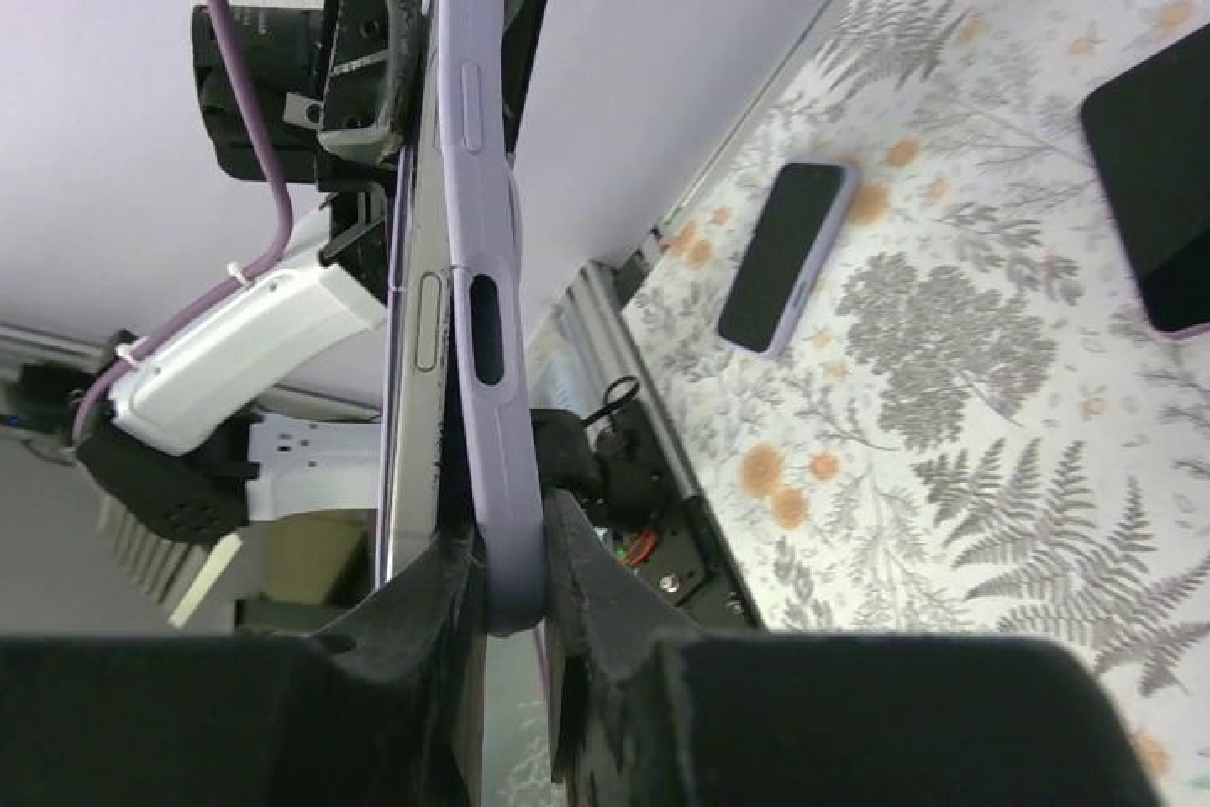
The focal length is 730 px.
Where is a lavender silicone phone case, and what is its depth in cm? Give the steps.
Location: (483, 226)
Edge pixels: (456, 318), (518, 314)
Size in pixels = sqrt((518 - 456)**2 + (318 - 314)**2) = 62 px
Actual size ~ 1.1 cm
Distance = focal length * actual size / size in pixels = 730 * 1.1 / 62 = 13.0 cm
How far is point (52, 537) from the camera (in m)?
2.050
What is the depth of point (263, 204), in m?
0.704
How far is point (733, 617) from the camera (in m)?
0.531
